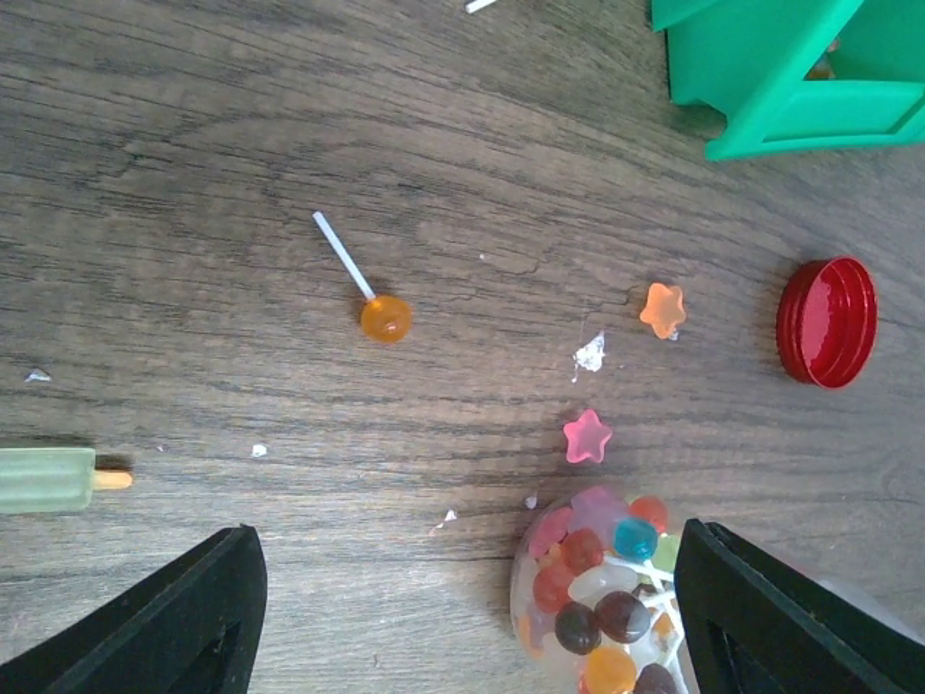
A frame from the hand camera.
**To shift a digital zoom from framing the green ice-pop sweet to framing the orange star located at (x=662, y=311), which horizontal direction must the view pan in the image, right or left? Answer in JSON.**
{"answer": "right"}

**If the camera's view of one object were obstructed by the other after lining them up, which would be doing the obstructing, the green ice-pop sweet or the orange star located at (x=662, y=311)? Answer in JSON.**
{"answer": "the green ice-pop sweet"}

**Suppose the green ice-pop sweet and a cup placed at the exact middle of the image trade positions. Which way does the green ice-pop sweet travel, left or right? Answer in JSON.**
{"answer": "right"}

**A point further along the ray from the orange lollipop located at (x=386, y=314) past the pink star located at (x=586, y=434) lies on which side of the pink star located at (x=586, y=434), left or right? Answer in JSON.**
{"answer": "right"}

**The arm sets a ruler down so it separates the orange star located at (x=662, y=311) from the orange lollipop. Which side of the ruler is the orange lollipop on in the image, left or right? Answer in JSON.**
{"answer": "left"}

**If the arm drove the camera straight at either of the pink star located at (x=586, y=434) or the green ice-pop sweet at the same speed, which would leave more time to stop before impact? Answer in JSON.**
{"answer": "the pink star"}

